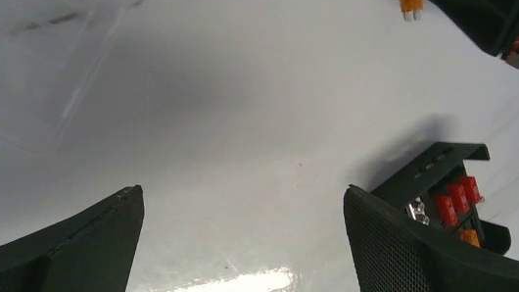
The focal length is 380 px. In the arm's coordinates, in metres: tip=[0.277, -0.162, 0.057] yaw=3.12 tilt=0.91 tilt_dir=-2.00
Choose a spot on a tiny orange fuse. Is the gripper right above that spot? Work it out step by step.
Tiny orange fuse: pixel (411, 3)
Where the gripper would land: (185, 174)
Gap right in the picture ≈ 0.153 m
Gap up in the picture ≈ 0.104 m
Picture right, in the arm's axes = (cos(yaw), sin(yaw)) = (cos(3.12), sin(3.12)) = (-1.000, 0.022)
Picture up, in the arm's axes = (-sin(yaw), cos(yaw)) = (-0.022, -1.000)
Move = gap right · picture right + gap up · picture up = 0.153 · (-1.000, 0.022) + 0.104 · (-0.022, -1.000) = (-0.155, -0.101) m
Goal = tip + move = (0.277, -0.162) + (-0.155, -0.101) = (0.122, -0.263) m
Distance to move = √((-0.155)² + (-0.101)²) = 0.185 m
Lined up (within 0.02 m)? 0.185 ≥ 0.02, so no
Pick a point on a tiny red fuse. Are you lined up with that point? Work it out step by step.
Tiny red fuse: pixel (444, 202)
Where the gripper would land: (185, 174)
Gap right in the picture ≈ 0.156 m
Gap up in the picture ≈ -0.024 m
Picture right, in the arm's axes = (cos(yaw), sin(yaw)) = (cos(3.12), sin(3.12)) = (-1.000, 0.022)
Picture up, in the arm's axes = (-sin(yaw), cos(yaw)) = (-0.022, -1.000)
Move = gap right · picture right + gap up · picture up = 0.156 · (-1.000, 0.022) + (-0.024) · (-0.022, -1.000) = (-0.155, 0.027) m
Goal = tip + move = (0.277, -0.162) + (-0.155, 0.027) = (0.122, -0.135) m
Distance to move = √((-0.155)² + 0.027²) = 0.157 m
Lined up (within 0.02 m)? 0.157 ≥ 0.02, so no
